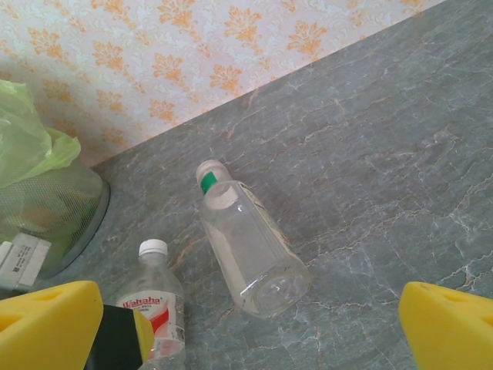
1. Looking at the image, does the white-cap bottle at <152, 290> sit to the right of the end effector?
No
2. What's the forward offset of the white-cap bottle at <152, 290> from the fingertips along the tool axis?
15.0 cm
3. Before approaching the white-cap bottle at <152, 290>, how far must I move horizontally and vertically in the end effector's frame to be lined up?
9.6 cm left; 15.3 cm down
